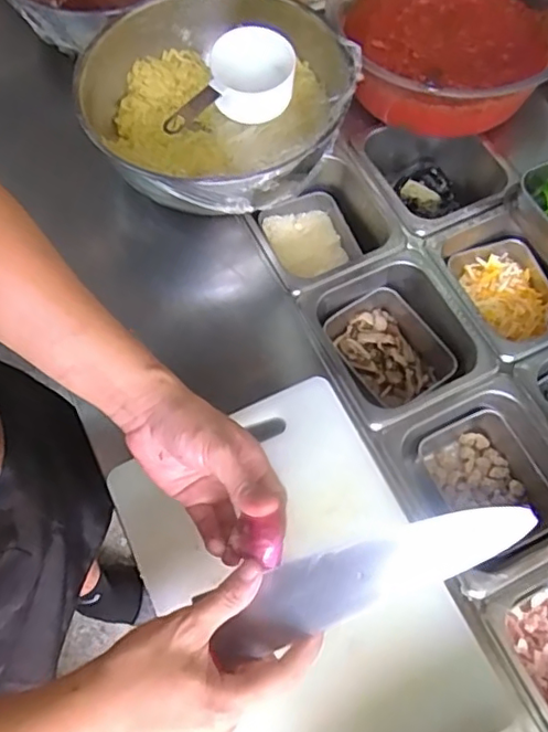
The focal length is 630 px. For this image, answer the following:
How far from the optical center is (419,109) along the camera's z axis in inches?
29.56

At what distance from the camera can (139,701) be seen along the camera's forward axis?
400 mm

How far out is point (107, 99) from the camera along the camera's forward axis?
30.21 inches

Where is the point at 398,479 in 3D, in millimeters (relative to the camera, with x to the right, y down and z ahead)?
(122, 112, 629)

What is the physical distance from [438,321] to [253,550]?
393 mm

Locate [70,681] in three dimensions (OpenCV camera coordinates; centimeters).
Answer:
(-12.9, 19.8, 39.7)

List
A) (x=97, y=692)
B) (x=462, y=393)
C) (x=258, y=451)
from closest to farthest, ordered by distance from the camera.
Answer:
(x=97, y=692) < (x=258, y=451) < (x=462, y=393)

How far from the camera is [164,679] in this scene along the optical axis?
403 millimetres

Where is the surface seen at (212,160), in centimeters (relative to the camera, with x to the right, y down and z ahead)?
(-7.3, -24.0, 71.9)

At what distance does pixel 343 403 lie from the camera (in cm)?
65.7

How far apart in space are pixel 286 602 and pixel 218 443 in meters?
0.121

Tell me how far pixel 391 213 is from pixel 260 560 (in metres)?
0.494

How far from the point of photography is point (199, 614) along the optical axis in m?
0.424

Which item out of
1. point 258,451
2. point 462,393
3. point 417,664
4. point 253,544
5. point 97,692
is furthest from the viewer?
point 462,393

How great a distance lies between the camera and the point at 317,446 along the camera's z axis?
63.8cm

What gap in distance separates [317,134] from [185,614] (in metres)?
0.488

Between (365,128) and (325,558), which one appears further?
(365,128)

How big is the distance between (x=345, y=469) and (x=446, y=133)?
456 millimetres

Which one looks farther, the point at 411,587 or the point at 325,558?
the point at 411,587

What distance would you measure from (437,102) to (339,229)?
0.627 ft

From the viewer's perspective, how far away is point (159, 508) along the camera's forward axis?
60.2cm

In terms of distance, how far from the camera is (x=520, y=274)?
2.593ft

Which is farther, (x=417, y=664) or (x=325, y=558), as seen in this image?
(x=417, y=664)
